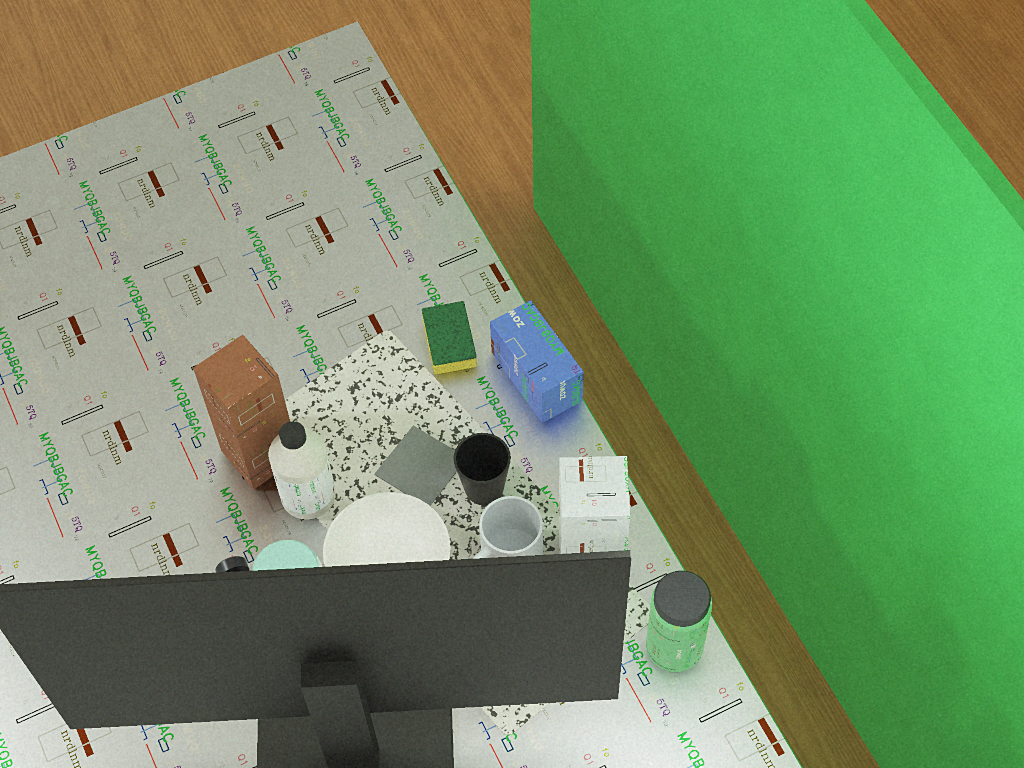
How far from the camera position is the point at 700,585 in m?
1.930

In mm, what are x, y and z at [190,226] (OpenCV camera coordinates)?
(-428, -210, 2363)

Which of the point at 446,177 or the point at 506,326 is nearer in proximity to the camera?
the point at 506,326

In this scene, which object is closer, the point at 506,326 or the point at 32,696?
the point at 32,696

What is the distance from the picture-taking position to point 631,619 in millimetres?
2067

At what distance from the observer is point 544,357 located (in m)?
2.164

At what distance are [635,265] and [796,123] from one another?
77.5cm

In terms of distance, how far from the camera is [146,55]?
3.352m

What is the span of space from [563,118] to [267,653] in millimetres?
1295

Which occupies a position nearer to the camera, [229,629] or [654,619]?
[229,629]

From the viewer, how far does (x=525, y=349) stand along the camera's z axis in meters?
2.170

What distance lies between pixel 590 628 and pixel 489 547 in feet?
1.090

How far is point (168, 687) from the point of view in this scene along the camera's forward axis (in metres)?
1.793

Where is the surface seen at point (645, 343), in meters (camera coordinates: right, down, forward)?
(0.216, -0.065, 2.863)

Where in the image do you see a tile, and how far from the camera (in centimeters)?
(419,466), 217.0 centimeters

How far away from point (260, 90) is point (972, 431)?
3.692ft

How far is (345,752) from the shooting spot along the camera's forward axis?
1.913m

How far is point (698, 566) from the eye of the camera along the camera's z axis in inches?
110.30
